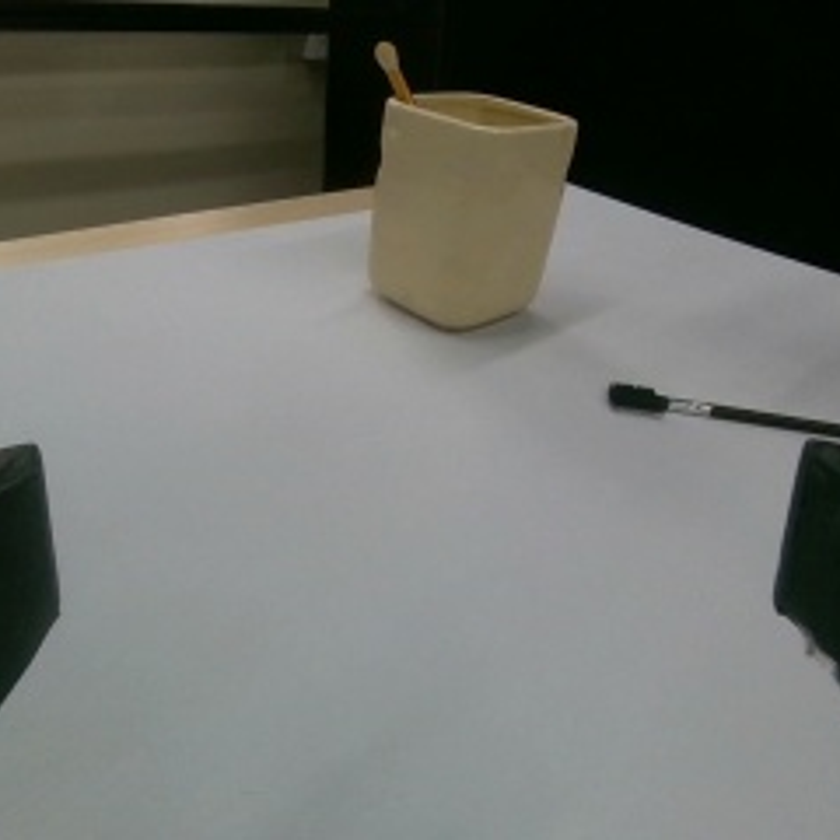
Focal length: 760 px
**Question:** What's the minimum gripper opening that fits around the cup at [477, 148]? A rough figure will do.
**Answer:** Around 10cm, I'd say.

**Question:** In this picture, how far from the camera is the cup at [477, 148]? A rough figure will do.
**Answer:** Roughly 36cm from the viewpoint.

